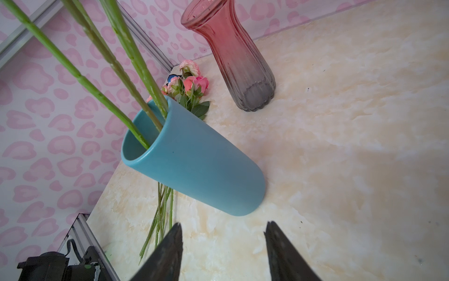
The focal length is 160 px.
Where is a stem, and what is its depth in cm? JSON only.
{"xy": [162, 102], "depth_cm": 13.3}
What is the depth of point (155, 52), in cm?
76.8
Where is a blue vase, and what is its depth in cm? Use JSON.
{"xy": [190, 159], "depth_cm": 15.1}
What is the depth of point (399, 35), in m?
0.276
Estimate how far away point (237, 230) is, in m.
0.275
